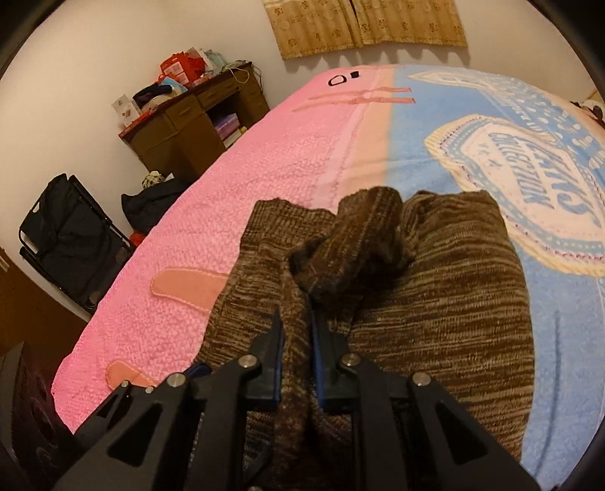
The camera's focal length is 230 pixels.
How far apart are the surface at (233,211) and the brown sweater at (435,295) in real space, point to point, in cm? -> roughly 22.0 cm
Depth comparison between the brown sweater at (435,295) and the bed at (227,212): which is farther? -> the bed
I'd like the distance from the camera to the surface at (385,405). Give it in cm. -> roughly 5.3 cm
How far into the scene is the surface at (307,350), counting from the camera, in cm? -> roughly 9.6 cm
